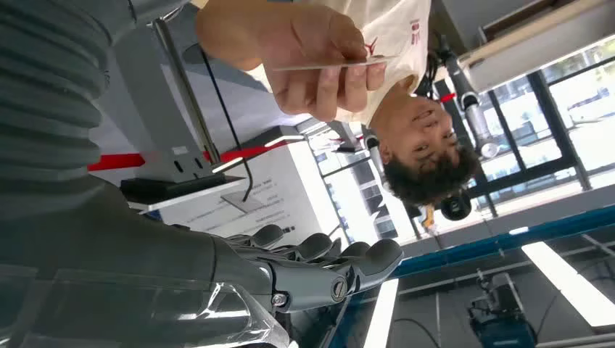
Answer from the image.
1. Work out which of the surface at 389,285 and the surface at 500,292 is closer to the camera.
Pretty sure it's the surface at 500,292.
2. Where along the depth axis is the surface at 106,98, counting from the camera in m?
Approximately 1.11 m.
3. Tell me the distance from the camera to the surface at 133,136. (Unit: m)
It's roughly 1.09 m from the lens.
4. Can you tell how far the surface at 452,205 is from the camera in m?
The surface at 452,205 sits about 1.88 m away.
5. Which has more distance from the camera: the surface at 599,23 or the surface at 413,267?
My answer is the surface at 413,267.
